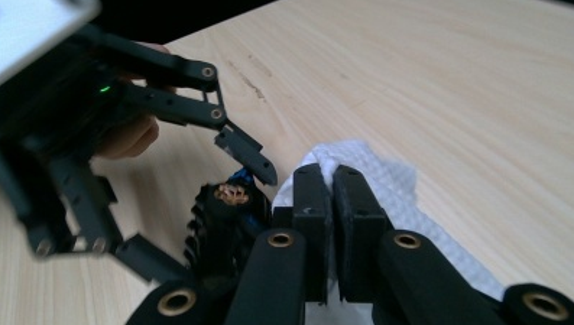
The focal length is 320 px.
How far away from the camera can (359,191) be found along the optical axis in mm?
84

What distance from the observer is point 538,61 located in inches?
10.82

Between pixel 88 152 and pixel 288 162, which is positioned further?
pixel 288 162

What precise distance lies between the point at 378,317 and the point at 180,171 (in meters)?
0.223

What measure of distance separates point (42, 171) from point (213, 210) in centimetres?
8.2

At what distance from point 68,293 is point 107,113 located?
0.133 metres

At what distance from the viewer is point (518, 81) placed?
0.263 meters

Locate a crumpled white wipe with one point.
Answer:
[392, 188]

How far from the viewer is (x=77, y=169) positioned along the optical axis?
144 millimetres

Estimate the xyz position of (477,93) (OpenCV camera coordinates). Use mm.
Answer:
(161, -59, 262)

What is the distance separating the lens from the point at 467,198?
20.0 centimetres

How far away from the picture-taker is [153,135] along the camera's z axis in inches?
8.29

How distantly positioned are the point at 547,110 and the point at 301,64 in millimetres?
220

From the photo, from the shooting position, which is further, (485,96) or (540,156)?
(485,96)

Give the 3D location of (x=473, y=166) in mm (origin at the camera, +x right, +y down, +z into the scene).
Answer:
(130, 3, 215)

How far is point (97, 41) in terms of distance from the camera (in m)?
0.146

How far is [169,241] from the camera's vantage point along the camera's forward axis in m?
0.218
